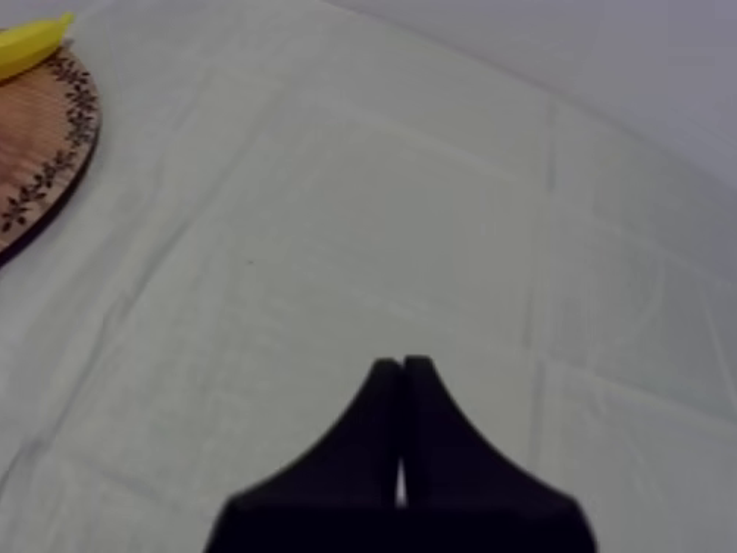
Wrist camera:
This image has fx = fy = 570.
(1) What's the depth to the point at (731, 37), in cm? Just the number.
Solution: 47.7
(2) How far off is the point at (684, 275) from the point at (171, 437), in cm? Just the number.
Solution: 41.0
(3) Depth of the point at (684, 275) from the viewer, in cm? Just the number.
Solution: 43.2
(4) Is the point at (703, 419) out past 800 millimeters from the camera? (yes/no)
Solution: No
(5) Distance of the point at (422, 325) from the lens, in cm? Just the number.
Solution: 33.6
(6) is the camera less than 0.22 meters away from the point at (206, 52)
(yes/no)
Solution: No
